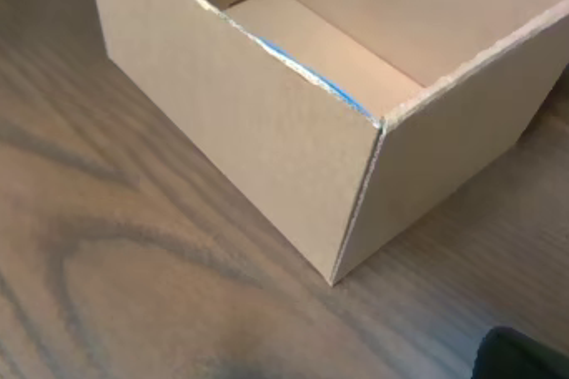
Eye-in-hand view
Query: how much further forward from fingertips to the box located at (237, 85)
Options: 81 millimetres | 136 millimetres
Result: 136 millimetres
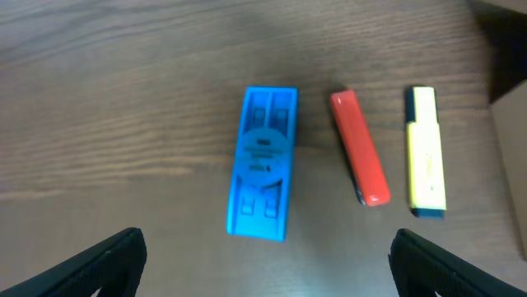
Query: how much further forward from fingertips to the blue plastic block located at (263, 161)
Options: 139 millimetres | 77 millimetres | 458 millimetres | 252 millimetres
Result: 139 millimetres
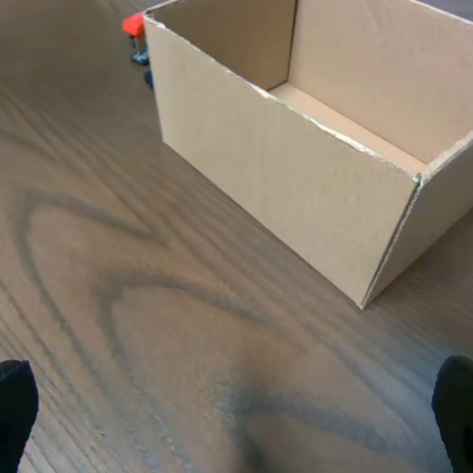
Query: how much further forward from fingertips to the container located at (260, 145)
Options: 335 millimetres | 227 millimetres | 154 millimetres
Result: 154 millimetres
